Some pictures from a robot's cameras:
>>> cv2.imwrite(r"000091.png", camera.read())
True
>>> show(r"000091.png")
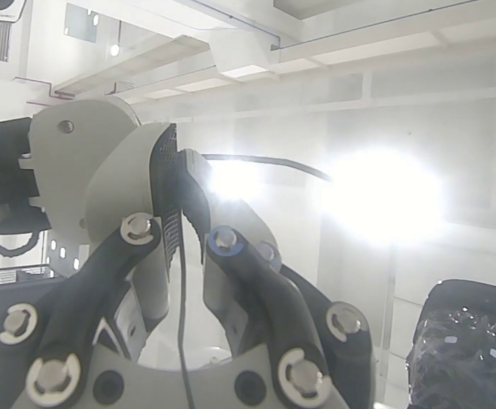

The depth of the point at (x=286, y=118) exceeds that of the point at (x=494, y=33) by 2.10 m.
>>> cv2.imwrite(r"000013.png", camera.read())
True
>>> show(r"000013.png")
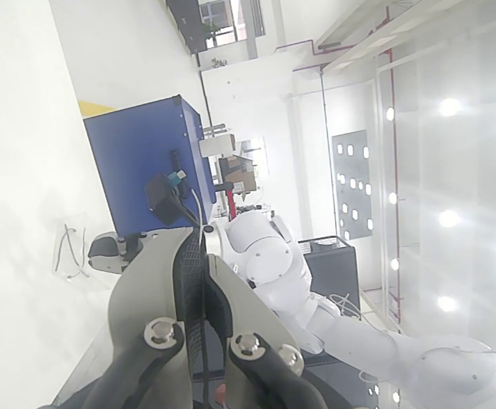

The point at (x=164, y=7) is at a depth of 5.68 m.
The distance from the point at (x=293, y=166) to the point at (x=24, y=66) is 6.69 m.
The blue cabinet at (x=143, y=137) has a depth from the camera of 0.93 m.
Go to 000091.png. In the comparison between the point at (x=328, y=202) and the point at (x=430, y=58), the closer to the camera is the point at (x=430, y=58).
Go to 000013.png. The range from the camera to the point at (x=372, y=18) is 6.34 m.
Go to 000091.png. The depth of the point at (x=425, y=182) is 4.52 m.
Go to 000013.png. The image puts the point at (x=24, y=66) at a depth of 0.47 m.
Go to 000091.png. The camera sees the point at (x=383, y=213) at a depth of 5.05 m.
